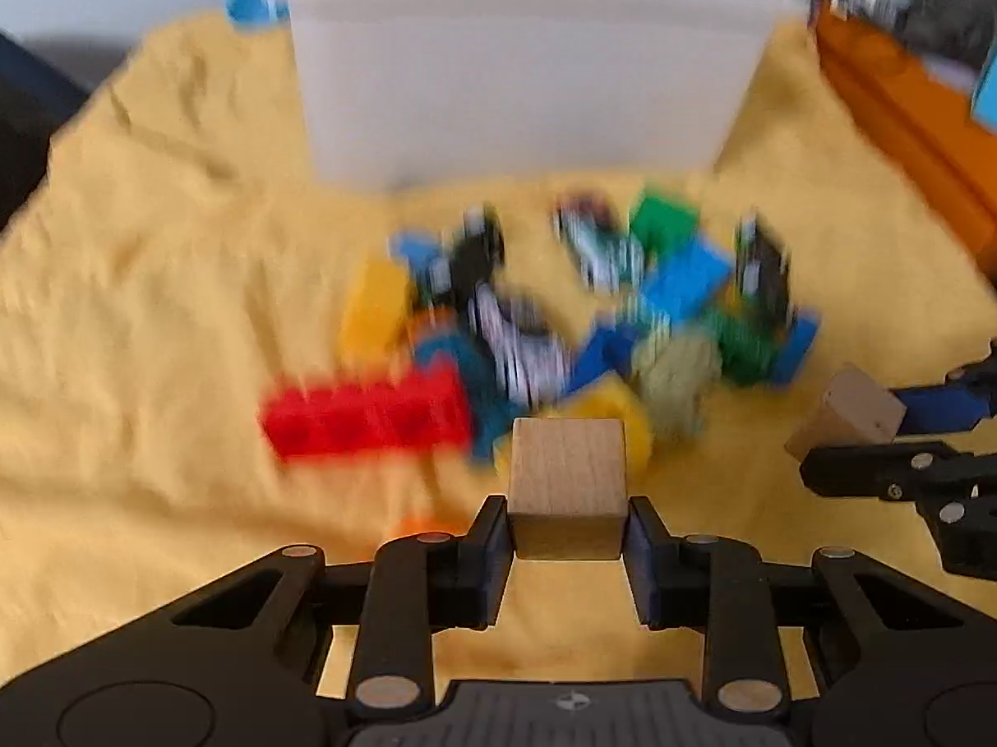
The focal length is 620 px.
Q1. How wide do my fingers need to spread to hold the plain wooden cube? [mm] Roughly is fine.
A1. 27 millimetres

Q2. Is it the long red brick or the white plastic bin that's closer to the camera?
A2. the long red brick

Q3. Distance between the yellow cloth at x=116, y=365 and the plain wooden cube at x=565, y=488 please
[mm] Roughly is fine.
A3. 201 millimetres

Q4. what is distance between the long red brick at x=366, y=418 and the white plastic bin at x=519, y=61
[mm] Roughly is fine.
A4. 171 millimetres

